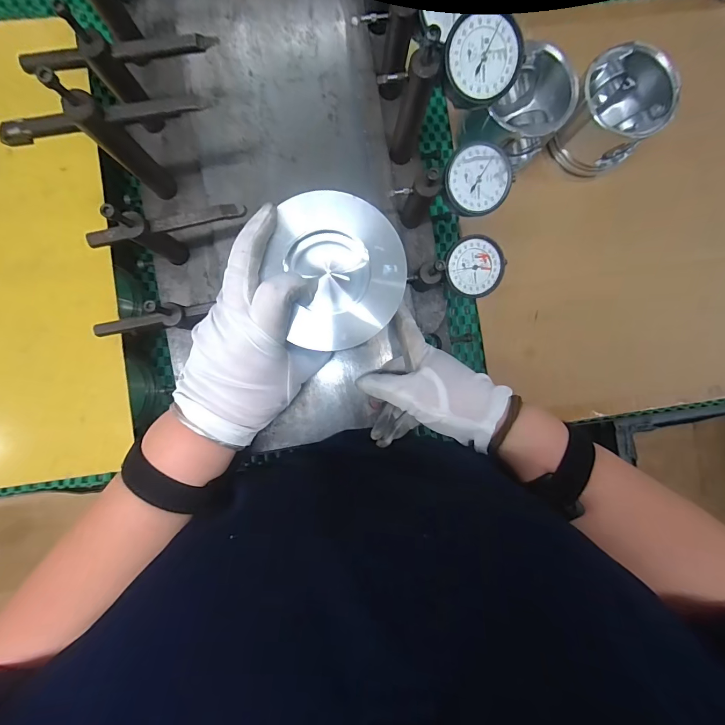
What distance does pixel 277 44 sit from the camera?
13.59 inches

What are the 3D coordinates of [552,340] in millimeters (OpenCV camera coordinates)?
(262, -30, 490)

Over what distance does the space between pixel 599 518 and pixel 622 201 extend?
51.7cm

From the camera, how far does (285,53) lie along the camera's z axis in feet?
1.136

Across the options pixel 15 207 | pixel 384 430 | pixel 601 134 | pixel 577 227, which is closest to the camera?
pixel 384 430

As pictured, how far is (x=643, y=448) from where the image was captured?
117.9 centimetres

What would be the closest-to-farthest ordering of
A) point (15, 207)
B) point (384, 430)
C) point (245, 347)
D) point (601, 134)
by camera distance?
point (245, 347) < point (384, 430) < point (15, 207) < point (601, 134)

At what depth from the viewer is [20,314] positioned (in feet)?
1.284

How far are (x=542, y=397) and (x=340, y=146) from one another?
39.6 cm

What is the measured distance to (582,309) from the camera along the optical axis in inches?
20.49

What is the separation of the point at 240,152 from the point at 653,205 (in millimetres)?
600

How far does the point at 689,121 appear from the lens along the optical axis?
53.0 centimetres

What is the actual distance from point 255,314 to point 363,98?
0.876ft

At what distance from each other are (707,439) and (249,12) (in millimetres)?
1562

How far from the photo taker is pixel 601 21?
0.542 metres

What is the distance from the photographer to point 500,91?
25.3cm

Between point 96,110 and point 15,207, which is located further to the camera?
point 15,207

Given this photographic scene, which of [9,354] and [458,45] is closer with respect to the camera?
[458,45]

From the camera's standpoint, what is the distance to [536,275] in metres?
0.518

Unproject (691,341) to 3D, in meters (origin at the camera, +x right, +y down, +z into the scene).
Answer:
(0.463, -0.029, 0.498)

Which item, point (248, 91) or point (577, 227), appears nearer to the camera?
point (248, 91)

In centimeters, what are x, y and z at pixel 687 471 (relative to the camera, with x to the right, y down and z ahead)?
(100.4, 33.8, 109.6)

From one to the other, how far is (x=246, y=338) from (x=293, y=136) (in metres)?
0.234
